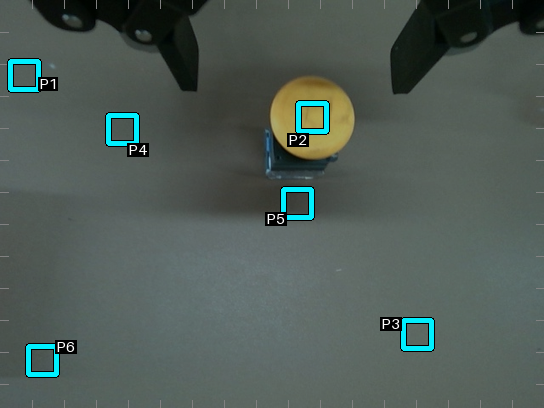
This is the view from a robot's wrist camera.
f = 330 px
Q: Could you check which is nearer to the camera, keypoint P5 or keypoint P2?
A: Keypoint P2.
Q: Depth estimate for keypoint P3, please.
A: Roughly 21.7 cm.
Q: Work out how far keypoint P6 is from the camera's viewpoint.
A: Roughly 20.0 cm.
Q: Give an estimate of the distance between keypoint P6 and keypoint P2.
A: Roughly 21.4 cm.
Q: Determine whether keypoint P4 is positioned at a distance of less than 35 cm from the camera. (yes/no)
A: Yes.
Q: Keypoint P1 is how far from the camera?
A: Roughly 22.0 cm.
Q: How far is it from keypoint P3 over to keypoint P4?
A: Roughly 24.0 cm.
